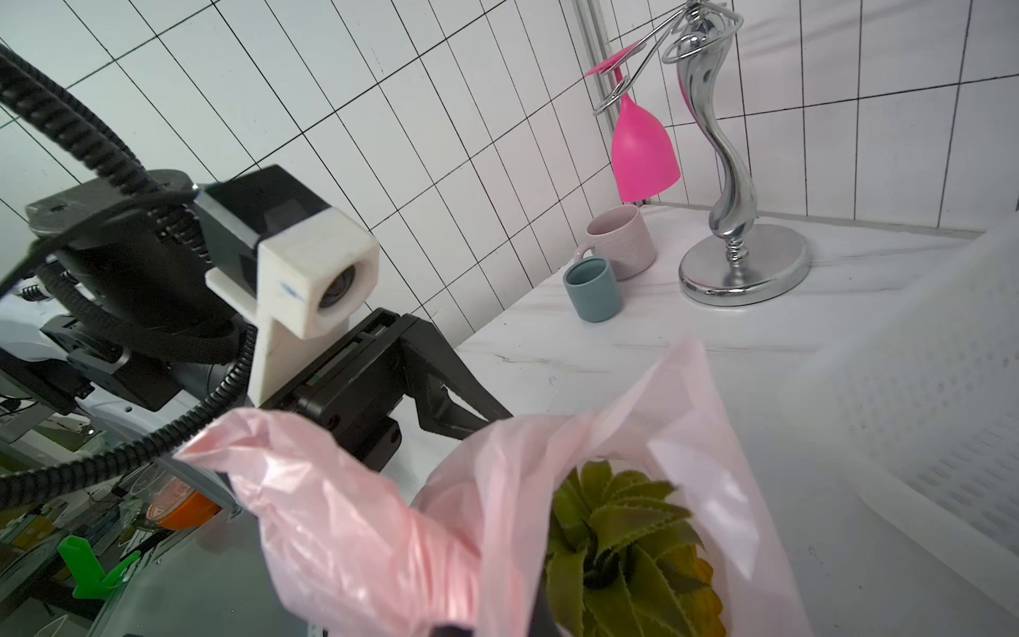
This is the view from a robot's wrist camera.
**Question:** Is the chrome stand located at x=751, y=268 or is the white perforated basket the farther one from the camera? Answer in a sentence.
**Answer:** From the camera's viewpoint, the farther of the chrome stand located at x=751, y=268 and the white perforated basket is the chrome stand.

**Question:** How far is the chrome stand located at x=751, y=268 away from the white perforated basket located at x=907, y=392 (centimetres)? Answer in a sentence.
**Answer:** The estimated distance from the white perforated basket located at x=907, y=392 to the chrome stand located at x=751, y=268 is 23.3 centimeters.

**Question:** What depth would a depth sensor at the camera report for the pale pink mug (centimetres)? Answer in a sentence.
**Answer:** From the viewpoint of this photo, the pale pink mug is 57.1 centimeters away.

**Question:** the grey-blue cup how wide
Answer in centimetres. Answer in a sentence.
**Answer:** To grasp the grey-blue cup, the gripper must open about 7.0 centimeters.

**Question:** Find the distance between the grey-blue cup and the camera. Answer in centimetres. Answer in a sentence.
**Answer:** Looking through the camera, the grey-blue cup is about 57.4 centimeters away.

